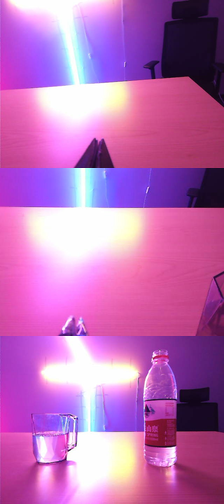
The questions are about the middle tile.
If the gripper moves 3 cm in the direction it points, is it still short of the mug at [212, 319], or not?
Yes
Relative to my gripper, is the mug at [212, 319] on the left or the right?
Right
